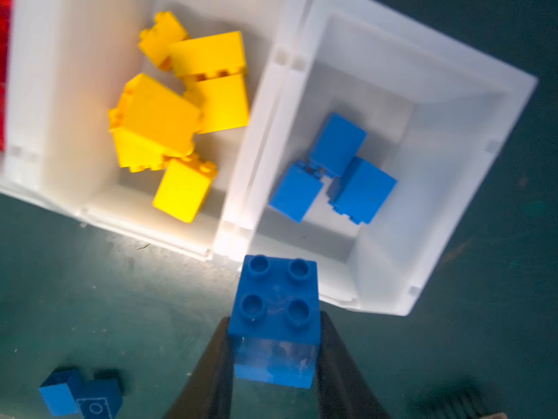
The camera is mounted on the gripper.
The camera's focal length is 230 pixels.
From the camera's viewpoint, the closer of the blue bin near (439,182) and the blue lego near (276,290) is the blue lego.
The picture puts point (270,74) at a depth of 11.4 cm.
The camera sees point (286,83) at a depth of 11.6 cm.
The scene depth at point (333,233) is 22.6 cm.
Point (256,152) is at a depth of 12.5 cm.
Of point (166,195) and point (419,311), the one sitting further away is point (419,311).
